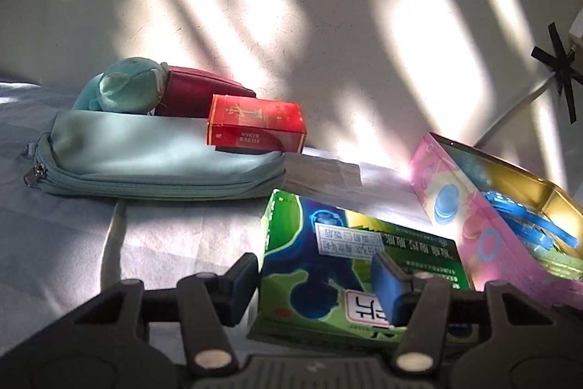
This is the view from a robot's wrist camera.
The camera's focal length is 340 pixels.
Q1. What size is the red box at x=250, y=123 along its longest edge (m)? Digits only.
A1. 0.086

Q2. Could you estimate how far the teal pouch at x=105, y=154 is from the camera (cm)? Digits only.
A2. 23.4

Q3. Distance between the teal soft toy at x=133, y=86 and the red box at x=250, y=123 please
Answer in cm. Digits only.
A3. 11.3

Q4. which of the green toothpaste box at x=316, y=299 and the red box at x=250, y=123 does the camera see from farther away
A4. red box

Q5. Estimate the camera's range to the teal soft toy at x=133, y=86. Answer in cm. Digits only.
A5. 26.4

